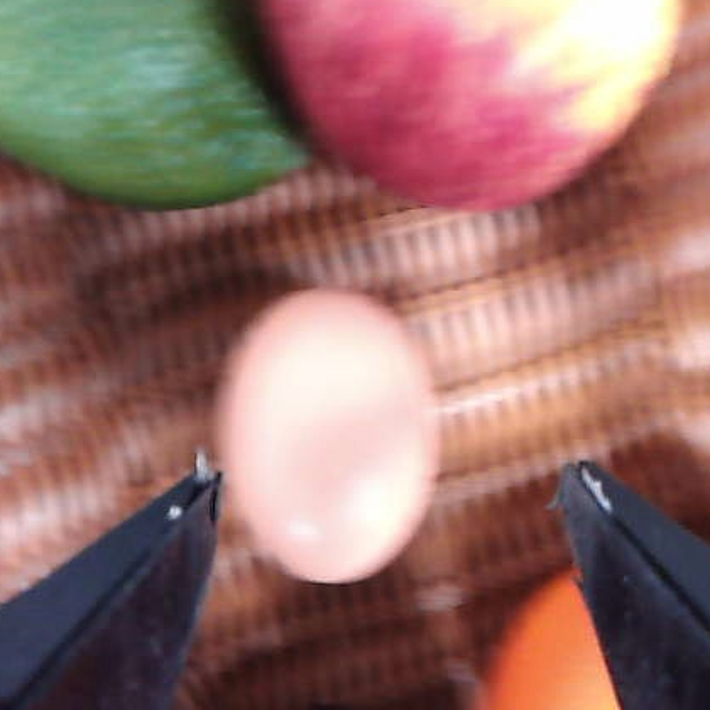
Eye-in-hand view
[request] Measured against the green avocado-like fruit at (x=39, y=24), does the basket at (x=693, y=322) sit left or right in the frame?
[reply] right
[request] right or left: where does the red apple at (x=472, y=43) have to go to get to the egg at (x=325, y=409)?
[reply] left
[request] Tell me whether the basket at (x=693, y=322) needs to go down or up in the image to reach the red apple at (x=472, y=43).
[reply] up
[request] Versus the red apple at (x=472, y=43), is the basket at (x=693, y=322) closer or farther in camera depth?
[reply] farther
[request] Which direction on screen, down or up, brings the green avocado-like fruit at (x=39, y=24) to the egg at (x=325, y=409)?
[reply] down
